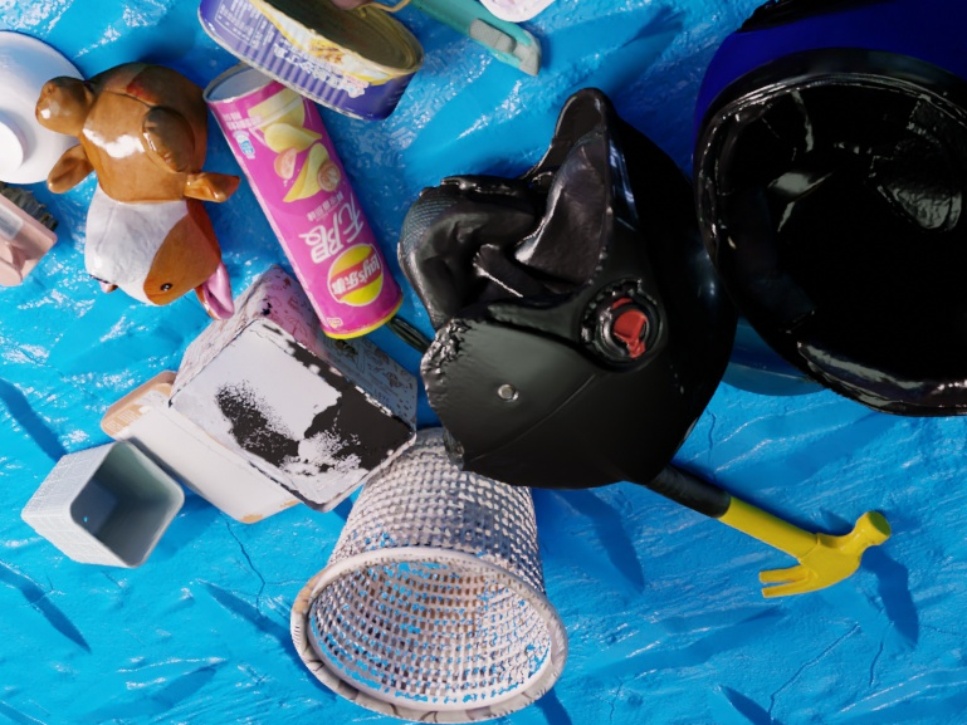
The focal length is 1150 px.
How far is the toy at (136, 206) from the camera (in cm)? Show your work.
Opposite edges: (146, 62), (147, 303)
Actual size across the line of sight ~ 17.7 cm
Size in the image = sqrt((147 - 146)**2 + (303 - 62)**2) = 241 px
Distance = focal length * actual size / size in the image = 1150 * 17.7 / 241 = 84.5 cm
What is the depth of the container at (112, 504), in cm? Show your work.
Opposite edges: (55, 464), (158, 541)
Actual size across the line of sight ~ 11.9 cm
Size in the image = sqrt((158 - 55)**2 + (541 - 464)**2) = 129 px
Distance = focal length * actual size / size in the image = 1150 * 11.9 / 129 = 106.1 cm
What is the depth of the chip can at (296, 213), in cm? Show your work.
Opposite edges: (240, 65), (377, 328)
Actual size across the line of sight ~ 22.0 cm
Size in the image = sqrt((377 - 240)**2 + (328 - 65)**2) = 297 px
Distance = focal length * actual size / size in the image = 1150 * 22.0 / 297 = 85.2 cm
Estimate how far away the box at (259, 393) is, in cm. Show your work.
Opposite edges: (191, 490), (363, 336)
Actual size across the line of sight ~ 20.1 cm
Size in the image = sqrt((363 - 191)**2 + (490 - 336)**2) = 231 px
Distance = focal length * actual size / size in the image = 1150 * 20.1 / 231 = 100.1 cm
